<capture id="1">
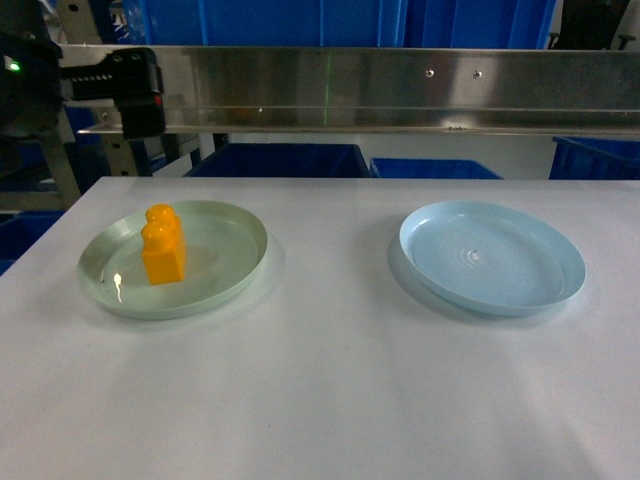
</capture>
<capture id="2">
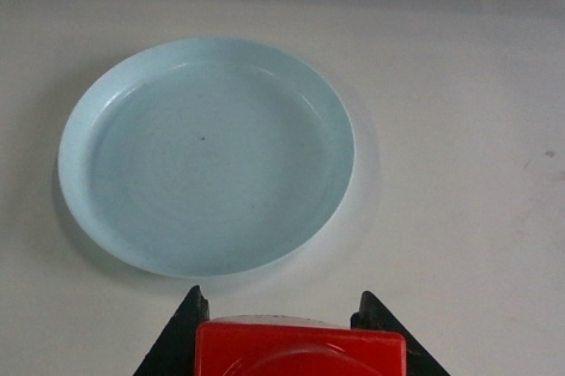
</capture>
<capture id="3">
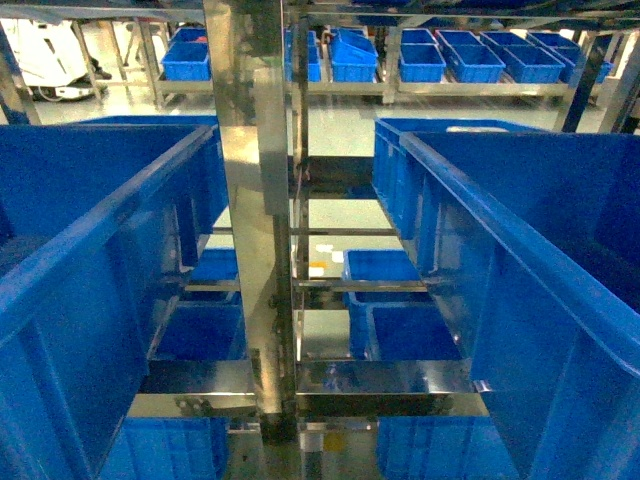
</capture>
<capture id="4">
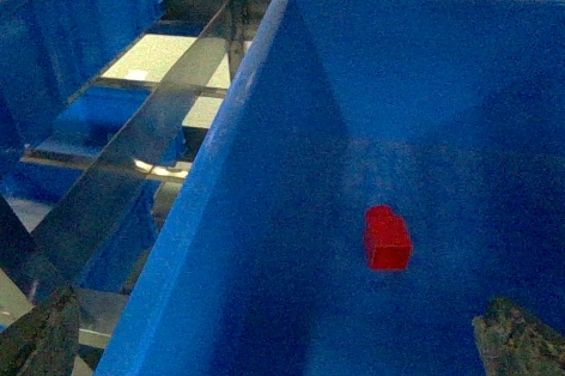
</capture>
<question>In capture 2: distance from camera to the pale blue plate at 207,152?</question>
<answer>311 millimetres</answer>
